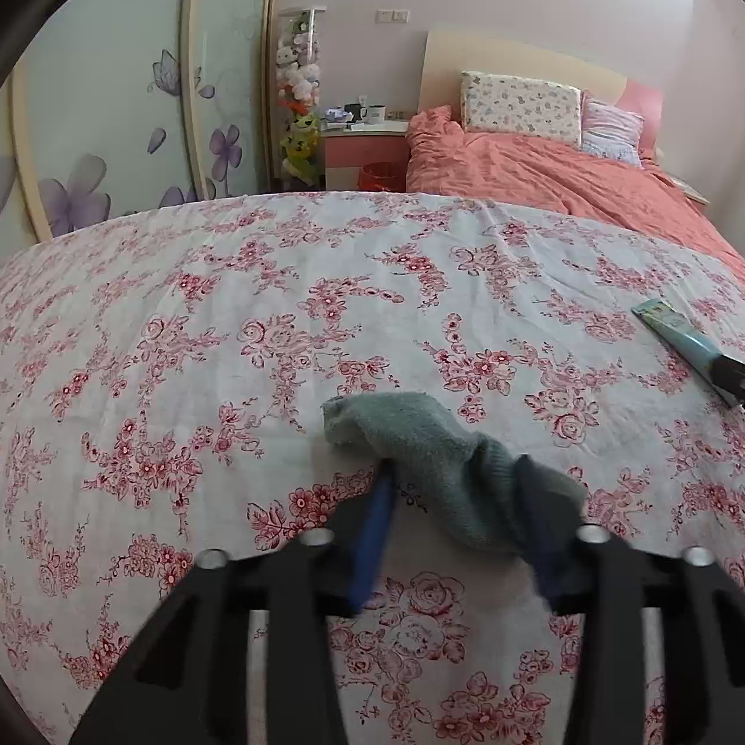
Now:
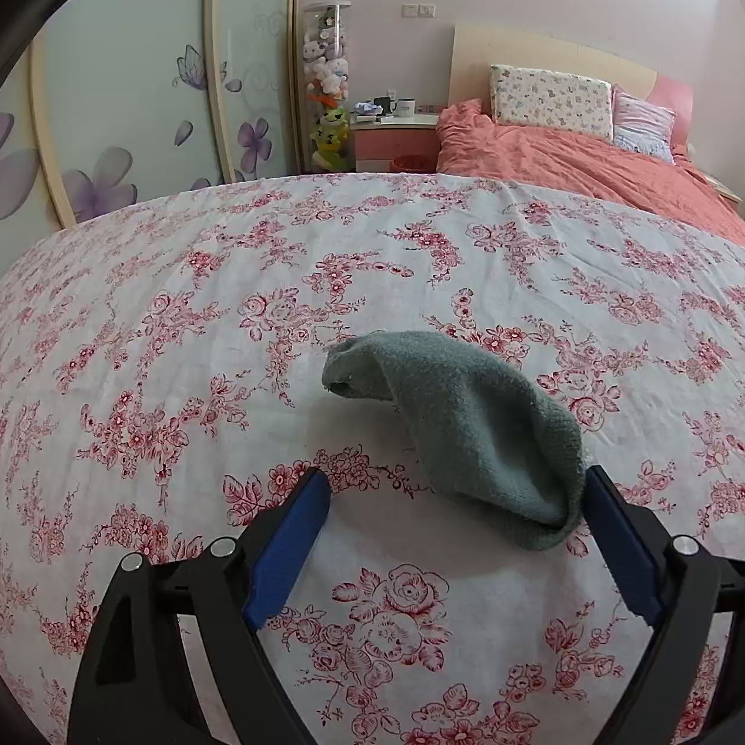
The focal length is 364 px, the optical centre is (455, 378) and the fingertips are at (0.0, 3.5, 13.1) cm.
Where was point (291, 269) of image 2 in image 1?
[285, 294]
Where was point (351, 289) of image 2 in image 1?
[347, 315]
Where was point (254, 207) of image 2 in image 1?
[239, 227]
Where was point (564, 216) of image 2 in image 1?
[540, 236]
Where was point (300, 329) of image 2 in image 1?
[301, 356]
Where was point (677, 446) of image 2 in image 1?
[650, 453]
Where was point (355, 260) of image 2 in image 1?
[347, 285]
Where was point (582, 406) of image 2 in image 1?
[566, 422]
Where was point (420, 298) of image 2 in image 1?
[413, 324]
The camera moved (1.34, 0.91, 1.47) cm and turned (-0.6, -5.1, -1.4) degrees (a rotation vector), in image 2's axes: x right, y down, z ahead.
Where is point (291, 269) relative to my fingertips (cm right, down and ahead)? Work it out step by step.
Match in image 1: (285, 294)
Lens distortion: significant, but it mostly cancels in the depth
Without the rotation = (285, 294) rotated by (0.6, 5.1, 1.4) degrees = (325, 289)
Parallax in x = 325 − 291 = 34 px
Pixels from centre = 325 − 455 = -130 px
Depth = (focal length × move right − pixels from centre × move ahead) / parallax = (364 × 1.34 − (-130) × 1.47) / 34 = (487.76 − (-191.1)) / 34 = 678.86 / 34 = 20.0 cm
Right of the camera ≈ -10.1 cm
Down from the camera ≈ -6.7 cm
Offset = (right, down, depth) − fingertips = (-10.1, -6.7, 20.0) − (0.0, 3.5, 13.1) = (-10.1, -10.2, 6.9) cm
Between the fingers? no
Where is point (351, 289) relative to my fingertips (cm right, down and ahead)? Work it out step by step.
Match in image 1: (347, 315)
Lens distortion: small
Without the rotation = (347, 315) rotated by (0.6, 5.1, 1.4) degrees = (383, 310)
Parallax in x = 383 − 351 = 32 px
Pixels from centre = 383 − 455 = -72 px
Depth = (focal length × move right − pixels from centre × move ahead) / parallax = (364 × 1.34 − (-72) × 1.47) / 32 = (487.76 − (-105.84)) / 32 = 593.6 / 32 = 18.6 cm
Right of the camera ≈ -5.5 cm
Down from the camera ≈ -4.8 cm
Offset = (right, down, depth) − fingertips = (-5.5, -4.8, 18.6) − (0.0, 3.5, 13.1) = (-5.5, -8.3, 5.5) cm
Between the fingers? no
